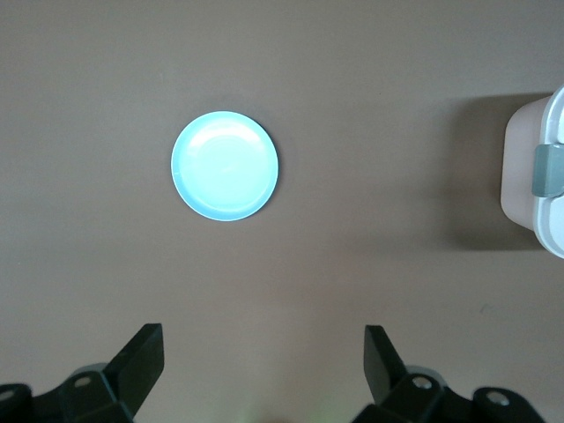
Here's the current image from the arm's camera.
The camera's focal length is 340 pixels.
will need to grip the blue plate at x=224, y=163, how wide is it
Answer in a sentence.
That'd be about 18.5 centimetres.
